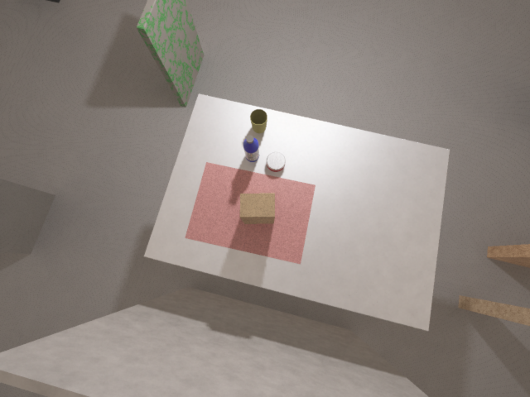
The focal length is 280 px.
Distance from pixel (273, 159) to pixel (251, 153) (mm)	117 mm
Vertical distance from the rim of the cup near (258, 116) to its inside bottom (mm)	91 mm
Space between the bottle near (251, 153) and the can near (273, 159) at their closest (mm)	37 mm
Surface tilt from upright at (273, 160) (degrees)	90°
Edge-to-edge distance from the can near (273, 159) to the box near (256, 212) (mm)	144 mm
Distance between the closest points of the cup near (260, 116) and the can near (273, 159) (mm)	114 mm
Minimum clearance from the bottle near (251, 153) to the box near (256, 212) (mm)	192 mm
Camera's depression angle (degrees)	78°
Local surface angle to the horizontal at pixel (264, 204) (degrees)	0°
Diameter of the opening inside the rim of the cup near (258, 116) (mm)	73 mm
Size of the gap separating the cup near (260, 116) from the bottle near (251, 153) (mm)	73 mm
